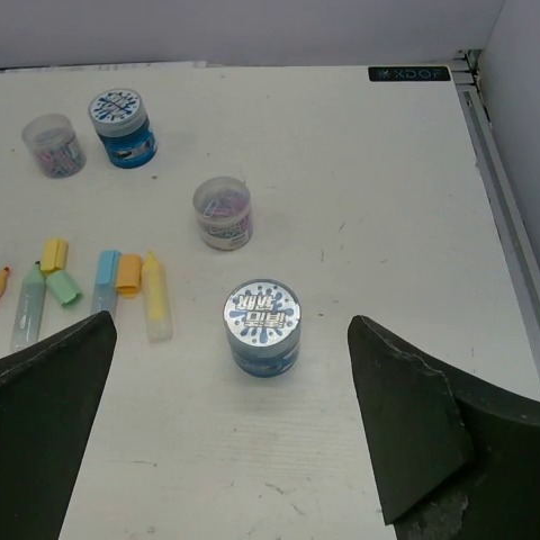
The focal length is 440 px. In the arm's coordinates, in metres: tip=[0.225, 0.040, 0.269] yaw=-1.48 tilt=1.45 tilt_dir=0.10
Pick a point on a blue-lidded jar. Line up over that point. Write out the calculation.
Blue-lidded jar: at (117, 111)
Going straight down, the gripper lands at: (266, 460)
Error right in the picture ≈ -0.162 m
Error up in the picture ≈ 0.357 m
Picture right, in the arm's axes = (cos(yaw), sin(yaw)) = (cos(-1.48), sin(-1.48)) = (0.091, -0.996)
Picture up, in the arm's axes = (-sin(yaw), cos(yaw)) = (0.996, 0.091)
Move = error right × picture right + error up × picture up = -0.162 × (0.091, -0.996) + 0.357 × (0.996, 0.091) = (0.341, 0.194) m
New position = tip + move = (0.225, 0.040) + (0.341, 0.194) = (0.566, 0.234) m
Length of the move = √(0.341² + 0.194²) = 0.392 m
Lined up to begin with (within 0.02 m)? 0.392 ≥ 0.02, so no
